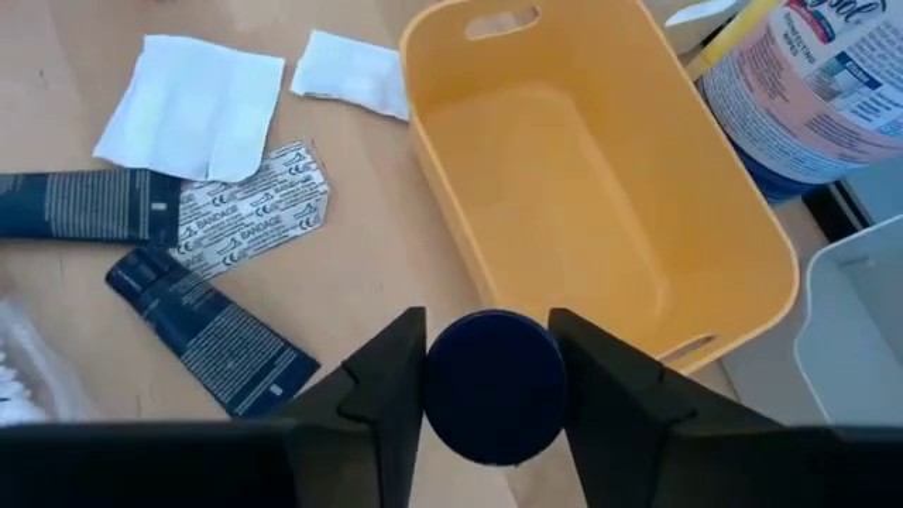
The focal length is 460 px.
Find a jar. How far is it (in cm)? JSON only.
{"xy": [817, 85], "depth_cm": 20.3}
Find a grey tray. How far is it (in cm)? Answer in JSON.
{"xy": [861, 318], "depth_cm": 30.9}
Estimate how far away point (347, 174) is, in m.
0.274
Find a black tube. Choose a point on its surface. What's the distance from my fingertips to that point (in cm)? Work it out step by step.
Where the fingertips would meet: at (493, 328), depth ≈ 10.9 cm
Black tube: at (495, 387), depth ≈ 8.5 cm
Forward = object depth − fingertip depth = 8.5 − 10.9 = -2.4 cm
Right of the fingertips ≈ -0.2 cm
Down from the fingertips ≈ 0.7 cm
Total distance = √(forward² + right² + down²) = √((-2.4)² + (-0.2)² + 0.7²) = 2.5 cm
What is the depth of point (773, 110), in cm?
22.3
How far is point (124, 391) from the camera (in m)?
0.218
